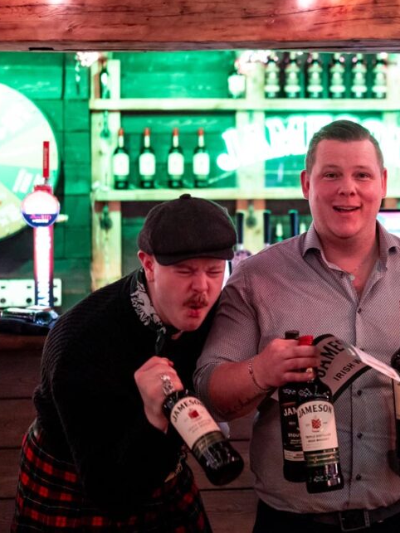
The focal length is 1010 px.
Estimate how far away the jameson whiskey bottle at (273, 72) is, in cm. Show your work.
Opposite edges: (272, 52), (272, 98)
Physical size: about 22.8 cm
Size in the image = 98 - 52 = 46 px
Distance from the camera = focal length * physical size / size in the image = 1010 * 22.8 / 46 = 500.6 cm
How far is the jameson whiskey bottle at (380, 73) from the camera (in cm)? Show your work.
Opposite edges: (380, 53), (379, 99)
Physical size: about 22.8 cm
Size in the image = sqrt((380 - 379)^2 + (99 - 53)^2) = 46 px
Distance from the camera = focal length * physical size / size in the image = 1010 * 22.8 / 46 = 500.6 cm
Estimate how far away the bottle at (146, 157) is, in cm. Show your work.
Opposite edges: (147, 127), (146, 188)
Physical size: about 29.7 cm
Size in the image = sqrt((147 - 146)^2 + (188 - 127)^2) = 61 px
Distance from the camera = focal length * physical size / size in the image = 1010 * 29.7 / 61 = 491.8 cm
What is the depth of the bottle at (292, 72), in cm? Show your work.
Opposite edges: (293, 52), (292, 98)
Physical size: about 22.5 cm
Size in the image = sqrt((293 - 292)^2 + (98 - 52)^2) = 46 px
Distance from the camera = focal length * physical size / size in the image = 1010 * 22.5 / 46 = 494.0 cm
